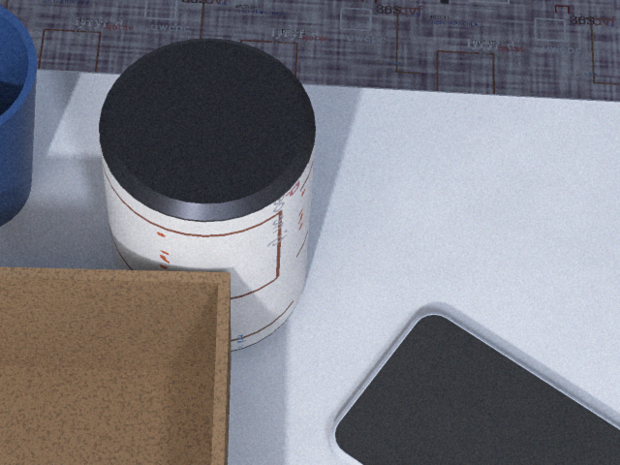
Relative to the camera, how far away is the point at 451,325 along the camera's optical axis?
0.684 m

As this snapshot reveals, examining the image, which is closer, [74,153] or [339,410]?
[339,410]

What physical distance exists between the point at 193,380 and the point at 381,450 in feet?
0.251

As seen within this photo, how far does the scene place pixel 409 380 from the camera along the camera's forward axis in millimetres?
672

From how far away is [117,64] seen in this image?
1523 millimetres

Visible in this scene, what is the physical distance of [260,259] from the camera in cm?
62.4

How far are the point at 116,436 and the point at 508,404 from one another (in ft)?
0.481

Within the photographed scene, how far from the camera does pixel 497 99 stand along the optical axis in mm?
746

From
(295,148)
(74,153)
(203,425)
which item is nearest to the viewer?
(295,148)

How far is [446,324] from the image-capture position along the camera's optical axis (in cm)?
68.4

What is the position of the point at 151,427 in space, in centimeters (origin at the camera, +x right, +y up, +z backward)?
(-5.9, -7.3, -66.4)

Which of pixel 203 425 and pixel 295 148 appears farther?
pixel 203 425

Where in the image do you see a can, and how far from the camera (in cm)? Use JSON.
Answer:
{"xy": [213, 173], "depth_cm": 59.4}

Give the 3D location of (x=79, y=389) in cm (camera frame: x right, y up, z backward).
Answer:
(-8.7, -5.9, -67.1)

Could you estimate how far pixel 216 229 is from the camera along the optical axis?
59.5 cm

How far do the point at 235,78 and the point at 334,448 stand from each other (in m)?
0.144

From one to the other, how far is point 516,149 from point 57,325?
8.24 inches

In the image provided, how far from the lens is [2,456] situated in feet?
2.153
